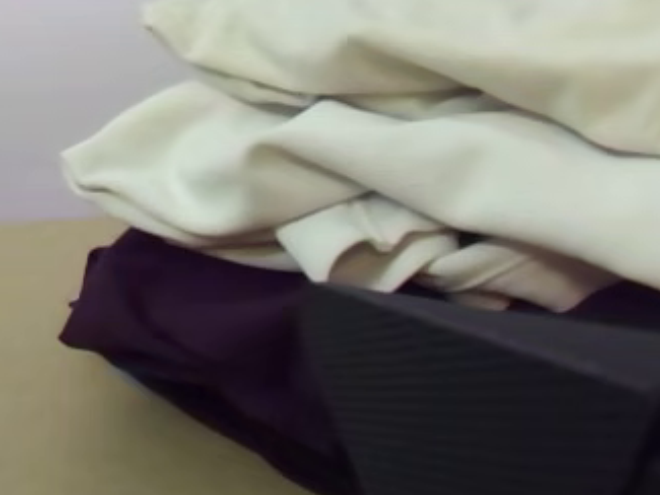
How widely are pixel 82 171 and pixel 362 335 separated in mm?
236

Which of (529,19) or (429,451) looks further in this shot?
(529,19)

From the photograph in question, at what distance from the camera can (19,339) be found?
1.224ft

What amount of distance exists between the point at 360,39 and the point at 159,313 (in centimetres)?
12.6

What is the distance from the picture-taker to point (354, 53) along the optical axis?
245 millimetres

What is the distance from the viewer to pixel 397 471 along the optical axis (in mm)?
89

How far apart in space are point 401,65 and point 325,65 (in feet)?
0.103

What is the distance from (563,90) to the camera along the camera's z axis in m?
0.203

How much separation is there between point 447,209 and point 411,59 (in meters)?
0.057

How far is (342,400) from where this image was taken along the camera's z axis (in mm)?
103

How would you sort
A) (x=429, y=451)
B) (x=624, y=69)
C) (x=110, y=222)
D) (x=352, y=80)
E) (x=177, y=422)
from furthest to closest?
(x=110, y=222) → (x=177, y=422) → (x=352, y=80) → (x=624, y=69) → (x=429, y=451)

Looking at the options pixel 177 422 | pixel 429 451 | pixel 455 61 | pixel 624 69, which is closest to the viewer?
pixel 429 451

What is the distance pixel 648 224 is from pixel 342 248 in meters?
0.095

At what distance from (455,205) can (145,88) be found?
0.501m

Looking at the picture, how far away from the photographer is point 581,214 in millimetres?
181

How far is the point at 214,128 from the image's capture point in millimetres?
286

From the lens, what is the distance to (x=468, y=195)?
7.98 inches

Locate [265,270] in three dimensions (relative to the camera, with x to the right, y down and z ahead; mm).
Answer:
(-24, 8, 258)

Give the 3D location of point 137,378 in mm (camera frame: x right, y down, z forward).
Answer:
(-94, 68, 343)

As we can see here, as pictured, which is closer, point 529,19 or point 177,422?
point 529,19

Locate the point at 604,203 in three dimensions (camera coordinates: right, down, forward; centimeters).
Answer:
(7.5, -0.8, 17.9)

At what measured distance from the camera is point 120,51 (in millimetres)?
620

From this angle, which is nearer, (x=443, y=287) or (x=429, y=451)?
(x=429, y=451)
